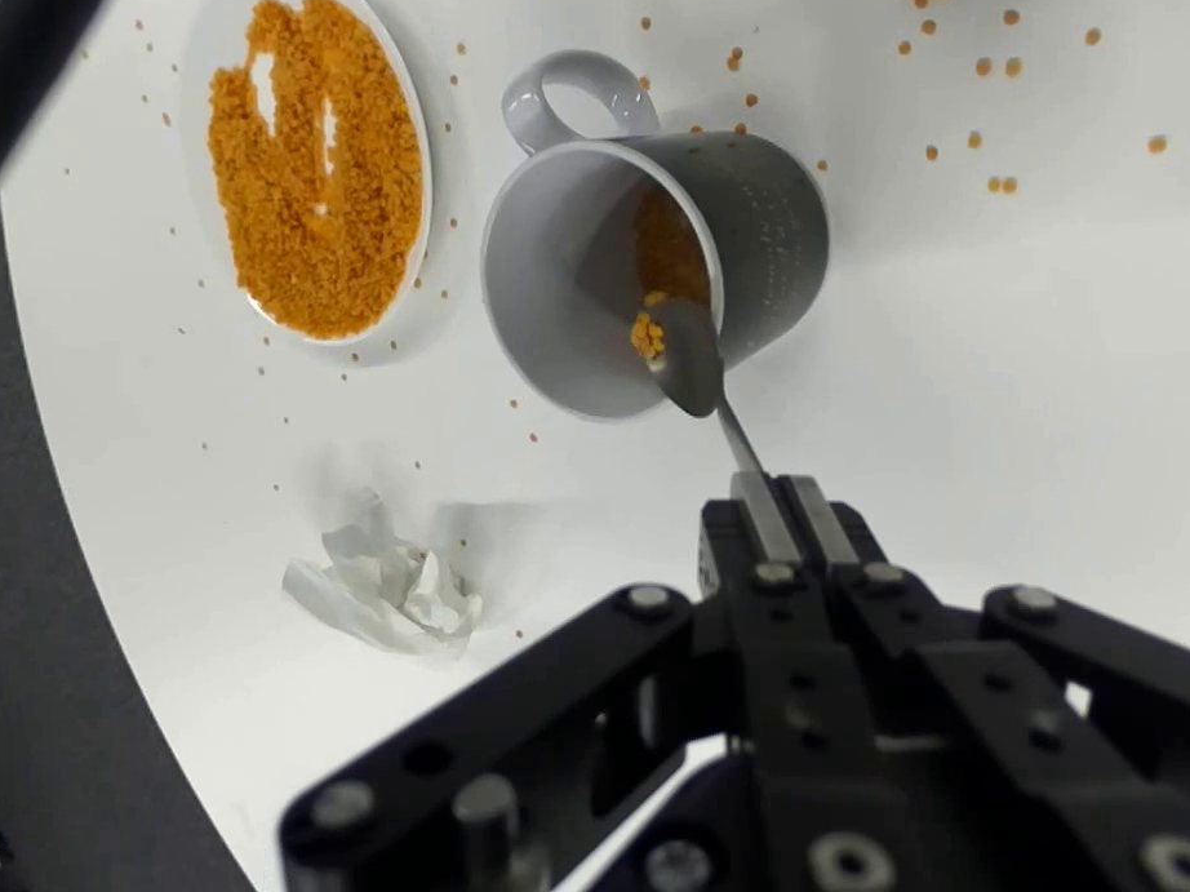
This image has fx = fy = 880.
If detections are sorted by top-left-origin y in descending order, which comes first, the mug @ <560, 257> or the white tissue @ <389, 593>? -> the white tissue
Calling sorted(objects, key=lambda o: o.y) on pixel coordinates with y pointing down, which is first, the mug @ <560, 257> or the white tissue @ <389, 593>? -> the mug
With view-space z negative in front of the camera, would the mug @ <560, 257> or the white tissue @ <389, 593> have a z of smaller magnitude? Answer the mug @ <560, 257> or the white tissue @ <389, 593>. -> the mug
